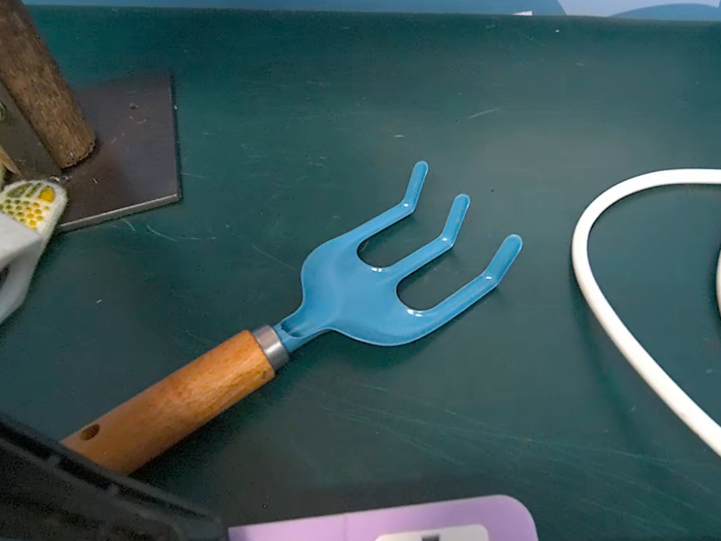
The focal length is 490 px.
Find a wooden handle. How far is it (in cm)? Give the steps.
Location: (140, 428)
Edges: (155, 384), (186, 435)
Apparent span = √((186 − 155)² + (435 − 384)²) = 60 px
True span ≈ 2.2 cm
Depth = focal length × true span / apparent span = 490 × 2.2 / 60 = 18.0 cm
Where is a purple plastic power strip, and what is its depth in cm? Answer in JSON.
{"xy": [342, 537], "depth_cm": 13.7}
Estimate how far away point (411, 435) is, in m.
0.194
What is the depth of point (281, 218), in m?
0.267
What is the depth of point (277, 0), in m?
0.426
